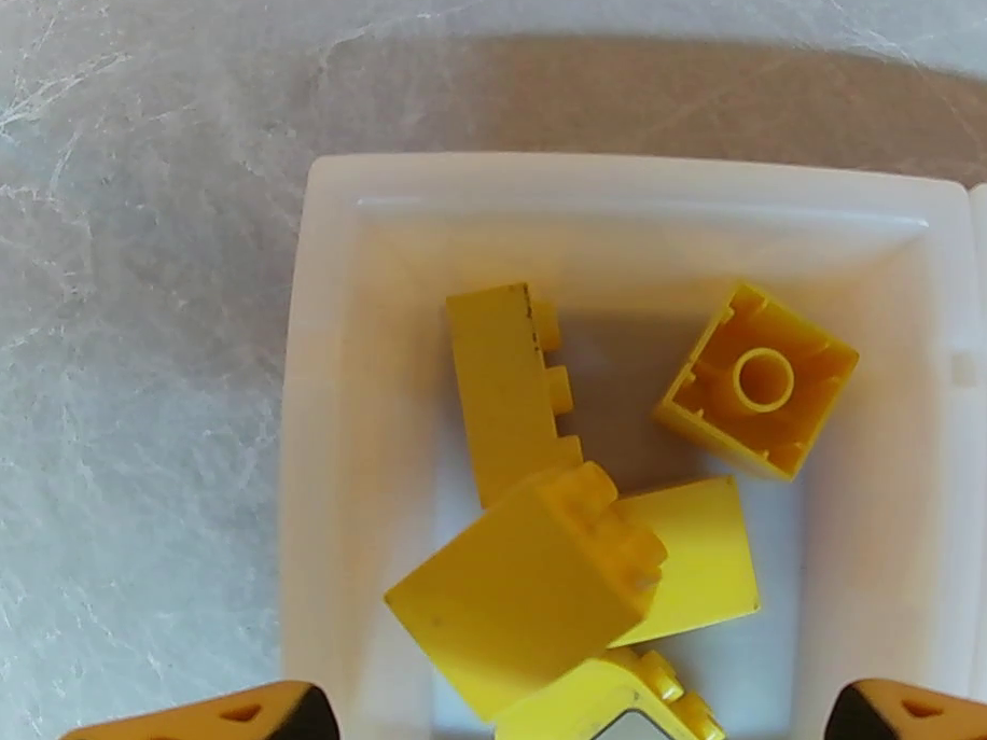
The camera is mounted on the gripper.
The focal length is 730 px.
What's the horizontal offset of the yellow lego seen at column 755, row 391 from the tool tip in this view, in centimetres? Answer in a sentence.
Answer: The left/right displacement of the yellow lego seen at column 755, row 391 relative to the tool tip is 4.9 cm to the right.
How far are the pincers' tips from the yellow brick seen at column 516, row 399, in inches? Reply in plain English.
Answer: Straight-line range from the fingertips to the yellow brick seen at column 516, row 399: 3.0 in.
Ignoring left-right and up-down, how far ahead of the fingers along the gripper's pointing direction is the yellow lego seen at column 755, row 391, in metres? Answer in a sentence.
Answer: Projected onto the approach axis, the distance from the fingertips to the yellow lego seen at column 755, row 391 comes to 0.068 m.
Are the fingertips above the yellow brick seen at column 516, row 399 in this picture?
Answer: No.
